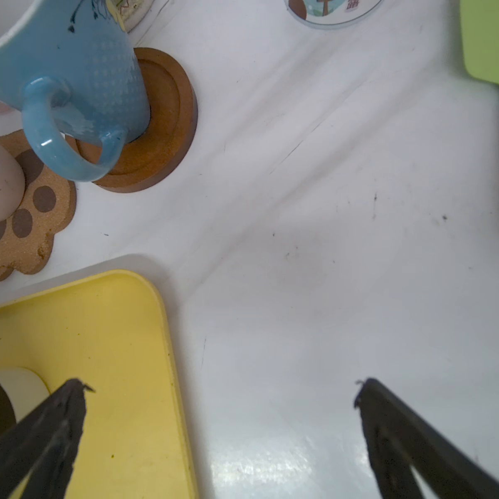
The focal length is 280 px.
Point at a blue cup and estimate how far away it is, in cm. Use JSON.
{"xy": [47, 54], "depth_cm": 12.0}
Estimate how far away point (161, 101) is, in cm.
21.1
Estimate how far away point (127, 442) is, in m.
0.181
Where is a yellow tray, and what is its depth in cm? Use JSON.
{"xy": [89, 329], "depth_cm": 20.0}
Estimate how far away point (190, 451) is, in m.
0.169
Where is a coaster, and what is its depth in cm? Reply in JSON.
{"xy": [152, 154], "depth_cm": 20.5}
